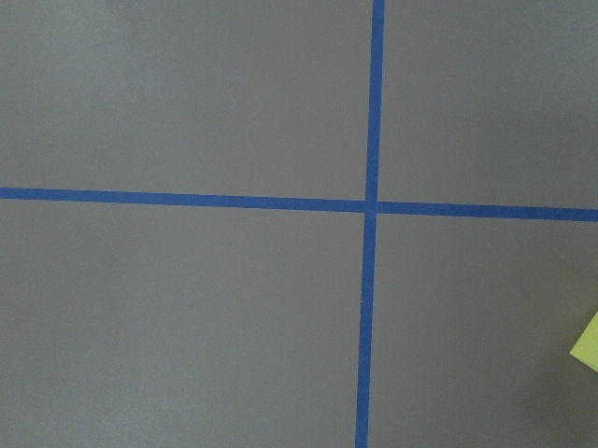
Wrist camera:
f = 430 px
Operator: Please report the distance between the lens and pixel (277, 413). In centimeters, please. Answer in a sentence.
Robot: Pixel (277, 413) is at a depth of 36 cm.
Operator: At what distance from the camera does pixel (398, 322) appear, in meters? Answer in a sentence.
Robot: From where the picture was taken, pixel (398, 322) is about 0.35 m away.
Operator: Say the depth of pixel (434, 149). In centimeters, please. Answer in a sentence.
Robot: The depth of pixel (434, 149) is 35 cm.
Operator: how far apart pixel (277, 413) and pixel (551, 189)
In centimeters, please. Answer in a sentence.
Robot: From pixel (277, 413) to pixel (551, 189) it is 29 cm.
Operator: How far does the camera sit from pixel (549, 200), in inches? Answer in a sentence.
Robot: The camera is separated from pixel (549, 200) by 14 in.
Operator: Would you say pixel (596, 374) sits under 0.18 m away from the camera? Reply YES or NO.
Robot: NO
